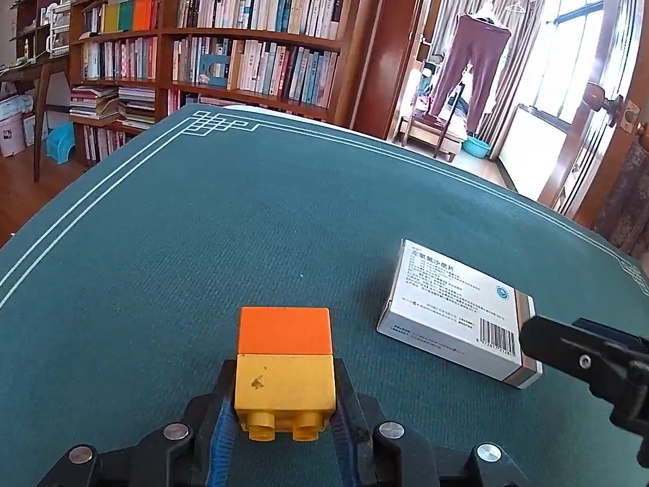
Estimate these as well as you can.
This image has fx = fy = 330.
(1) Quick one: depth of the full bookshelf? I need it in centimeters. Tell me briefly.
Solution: Estimated at 93.5 cm.
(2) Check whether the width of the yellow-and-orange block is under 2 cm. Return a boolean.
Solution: False
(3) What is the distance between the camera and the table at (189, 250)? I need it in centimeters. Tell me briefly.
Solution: Close to 19.0 cm.
